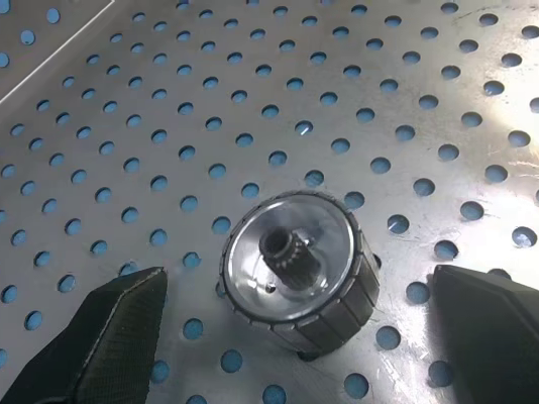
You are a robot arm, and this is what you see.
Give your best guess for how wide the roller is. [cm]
3.3 cm.

